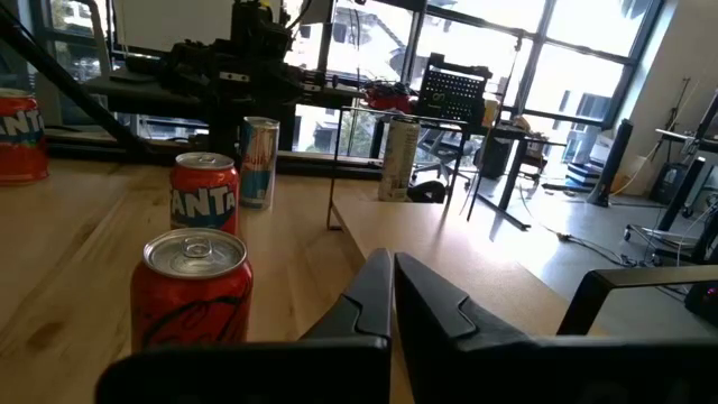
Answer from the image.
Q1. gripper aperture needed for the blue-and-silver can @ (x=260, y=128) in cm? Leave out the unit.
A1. 4.7

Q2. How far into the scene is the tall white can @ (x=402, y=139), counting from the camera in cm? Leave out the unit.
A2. 65.5

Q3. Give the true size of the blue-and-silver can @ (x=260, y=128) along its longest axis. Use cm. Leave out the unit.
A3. 13.9

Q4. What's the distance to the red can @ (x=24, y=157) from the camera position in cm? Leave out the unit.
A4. 48.8

